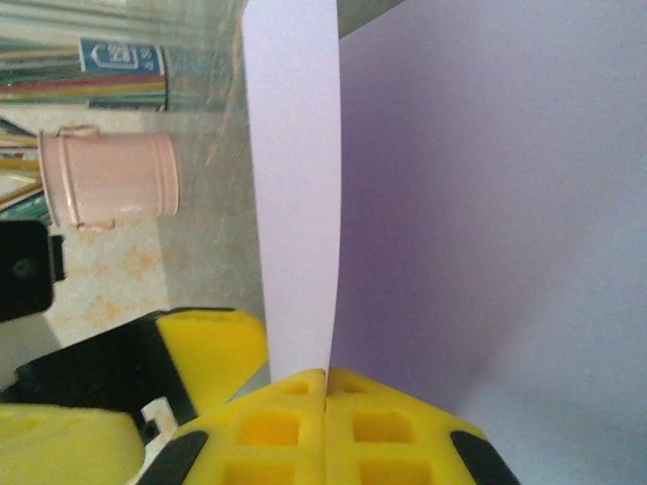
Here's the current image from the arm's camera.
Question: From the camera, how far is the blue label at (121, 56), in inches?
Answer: 14.5 in

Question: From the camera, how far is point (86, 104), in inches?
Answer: 14.6 in

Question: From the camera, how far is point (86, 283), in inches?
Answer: 23.9 in

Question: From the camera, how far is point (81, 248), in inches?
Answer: 23.7 in

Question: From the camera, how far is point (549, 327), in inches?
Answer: 3.2 in

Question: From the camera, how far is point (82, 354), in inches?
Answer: 6.9 in

